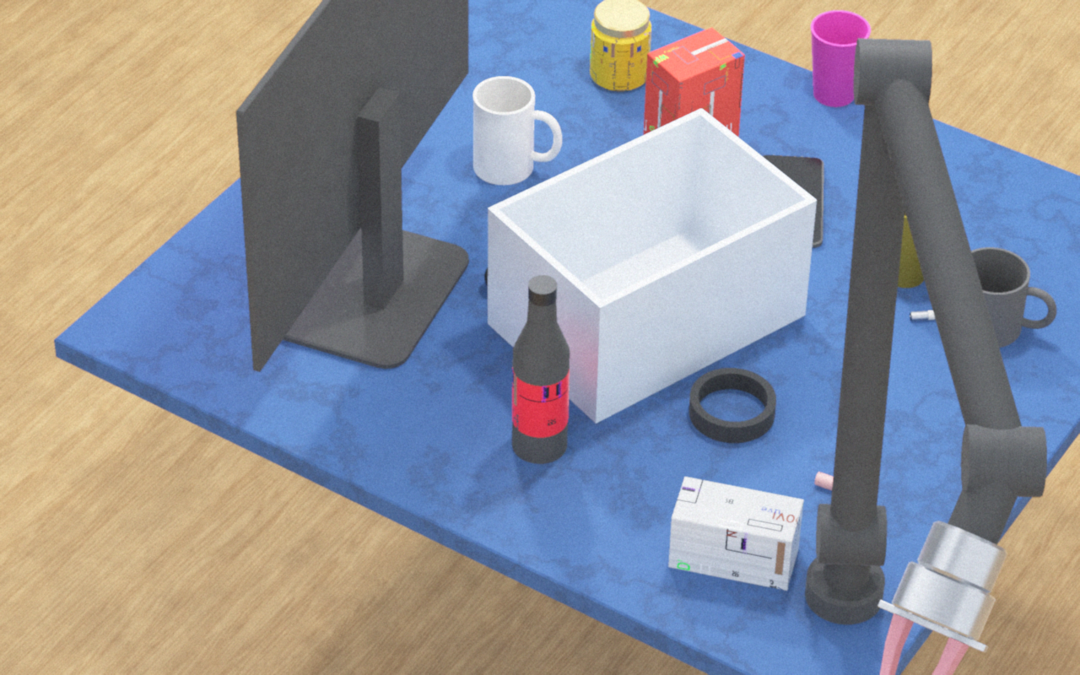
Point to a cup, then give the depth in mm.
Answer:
(835,55), 3666 mm

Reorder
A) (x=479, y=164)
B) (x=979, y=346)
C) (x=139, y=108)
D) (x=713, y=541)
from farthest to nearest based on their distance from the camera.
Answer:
(x=139, y=108) → (x=479, y=164) → (x=713, y=541) → (x=979, y=346)

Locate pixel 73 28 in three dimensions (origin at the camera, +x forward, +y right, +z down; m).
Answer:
(4.854, -0.745, -0.494)

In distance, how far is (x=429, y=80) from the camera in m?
3.448

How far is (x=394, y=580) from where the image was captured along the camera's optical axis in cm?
397.9

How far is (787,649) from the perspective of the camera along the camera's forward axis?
3074 millimetres

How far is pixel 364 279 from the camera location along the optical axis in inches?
134.25

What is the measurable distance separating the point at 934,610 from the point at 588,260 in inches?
38.06

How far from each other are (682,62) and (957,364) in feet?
3.131

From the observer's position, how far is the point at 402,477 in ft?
10.650

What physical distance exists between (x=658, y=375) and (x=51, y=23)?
6.107ft

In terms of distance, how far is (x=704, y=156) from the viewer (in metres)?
3.470

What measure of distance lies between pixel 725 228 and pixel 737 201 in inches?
2.19

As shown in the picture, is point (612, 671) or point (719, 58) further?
point (612, 671)

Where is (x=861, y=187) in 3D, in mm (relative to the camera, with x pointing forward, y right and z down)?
(2843, 301, -140)

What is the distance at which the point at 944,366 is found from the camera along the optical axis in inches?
133.37

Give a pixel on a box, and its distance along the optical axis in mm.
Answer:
(735,533), 3097 mm

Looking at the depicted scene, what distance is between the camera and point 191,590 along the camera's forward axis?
3.961 meters
